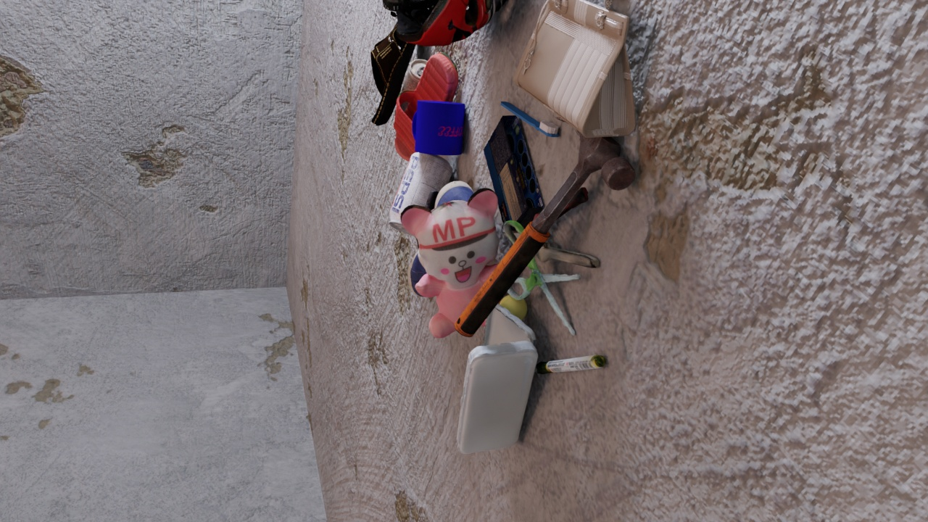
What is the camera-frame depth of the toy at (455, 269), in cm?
95.8
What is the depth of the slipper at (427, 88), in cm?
121.2
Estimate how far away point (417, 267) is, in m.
1.035
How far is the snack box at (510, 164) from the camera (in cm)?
92.7
